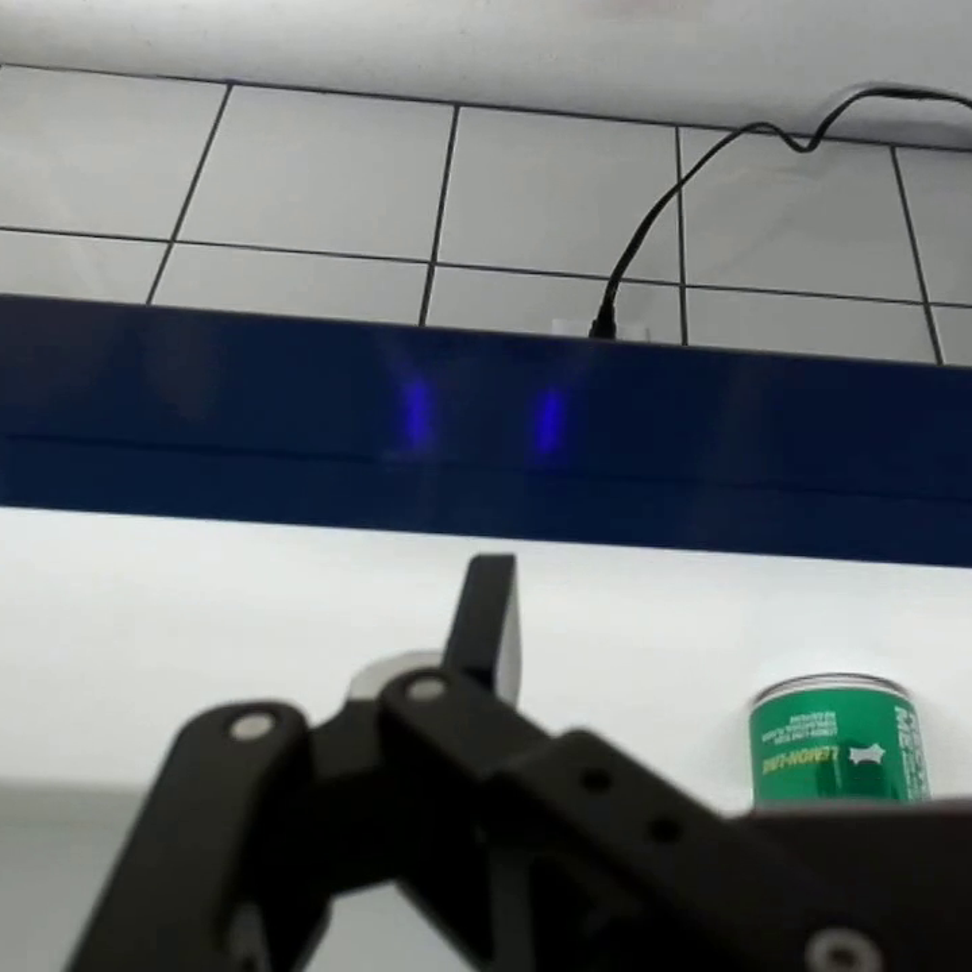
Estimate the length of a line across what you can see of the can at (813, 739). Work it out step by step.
Actual size: about 5.8 cm
Endpoints: (750, 742), (921, 736)
Apparent size = sqrt((921 - 750)^2 + (742 - 736)^2) = 171 px
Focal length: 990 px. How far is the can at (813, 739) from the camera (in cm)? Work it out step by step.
Distance from the camera = focal length * actual size / apparent size = 990 * 5.8 / 171 = 33.6 cm
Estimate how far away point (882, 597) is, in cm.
28.6
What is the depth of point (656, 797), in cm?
8.8
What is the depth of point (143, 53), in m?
0.861
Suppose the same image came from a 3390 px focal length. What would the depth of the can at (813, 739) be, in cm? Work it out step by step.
Distance from the camera = focal length * actual size / apparent size = 3390 * 5.8 / 171 = 115.0 cm
